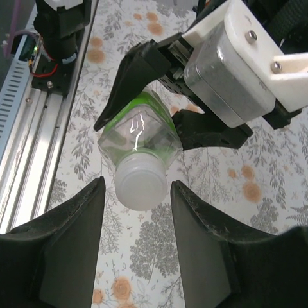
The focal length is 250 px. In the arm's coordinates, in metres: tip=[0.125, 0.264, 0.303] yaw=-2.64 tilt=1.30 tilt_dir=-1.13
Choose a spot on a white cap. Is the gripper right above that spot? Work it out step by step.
White cap: at (140, 183)
Going straight down, the gripper lands at: (137, 185)
Error right in the picture ≈ 0.001 m
Error up in the picture ≈ 0.000 m
Picture right, in the arm's axes = (cos(yaw), sin(yaw)) = (cos(-2.64), sin(-2.64)) = (-0.877, -0.481)
Picture up, in the arm's axes = (-sin(yaw), cos(yaw)) = (0.481, -0.877)
Move = error right · picture right + error up · picture up = 0.001 · (-0.877, -0.481) + 0.000 · (0.481, -0.877) = (-0.001, 0.000) m
New position = tip + move = (0.125, 0.264) + (-0.001, 0.000) = (0.124, 0.264) m
Length of the move = √((-0.001)² + 0.000²) = 0.001 m
Lined up (within 0.02 m)? 0.001 < 0.02, so yes
